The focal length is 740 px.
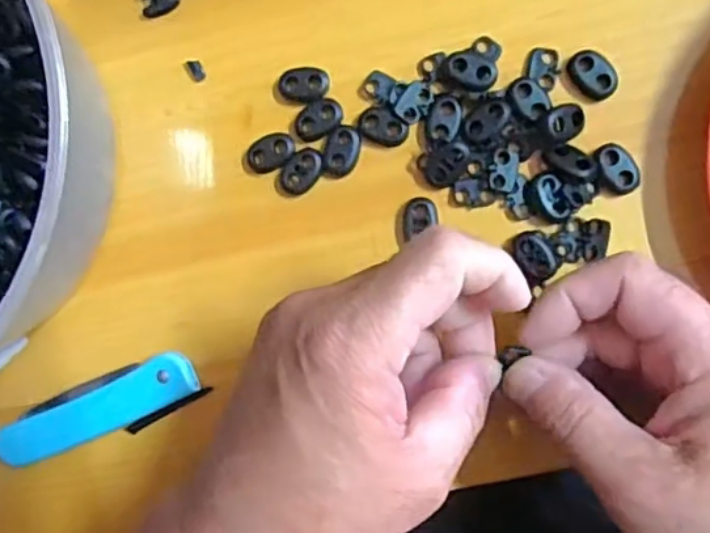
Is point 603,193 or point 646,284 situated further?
point 603,193

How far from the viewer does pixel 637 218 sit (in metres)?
0.312

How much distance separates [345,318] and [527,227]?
123 mm

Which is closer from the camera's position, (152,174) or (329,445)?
(329,445)

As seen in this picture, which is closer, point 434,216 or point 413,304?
point 413,304

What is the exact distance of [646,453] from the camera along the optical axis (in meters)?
0.245

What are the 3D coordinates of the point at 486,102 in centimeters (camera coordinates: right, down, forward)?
(5.5, -6.8, 31.3)

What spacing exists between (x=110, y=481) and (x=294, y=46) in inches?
8.54

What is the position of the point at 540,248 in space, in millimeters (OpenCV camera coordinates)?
(77, -8, 310)

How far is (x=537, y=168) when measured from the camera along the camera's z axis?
317mm

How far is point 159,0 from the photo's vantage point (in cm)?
33.2

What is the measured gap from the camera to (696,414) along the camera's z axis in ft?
0.790

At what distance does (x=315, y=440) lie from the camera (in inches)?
8.70

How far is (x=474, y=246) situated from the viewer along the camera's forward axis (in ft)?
0.772

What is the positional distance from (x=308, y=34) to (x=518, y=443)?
200mm

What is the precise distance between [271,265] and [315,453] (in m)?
0.123

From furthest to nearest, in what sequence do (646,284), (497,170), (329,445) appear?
(497,170)
(646,284)
(329,445)

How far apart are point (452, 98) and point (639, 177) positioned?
0.083 metres

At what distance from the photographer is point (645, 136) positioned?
0.312 m

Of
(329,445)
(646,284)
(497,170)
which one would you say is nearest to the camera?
(329,445)

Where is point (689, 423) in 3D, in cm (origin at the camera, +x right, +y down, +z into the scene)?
(10.8, 5.1, 24.4)

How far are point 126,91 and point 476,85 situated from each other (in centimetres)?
15.5

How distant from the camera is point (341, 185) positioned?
324 millimetres
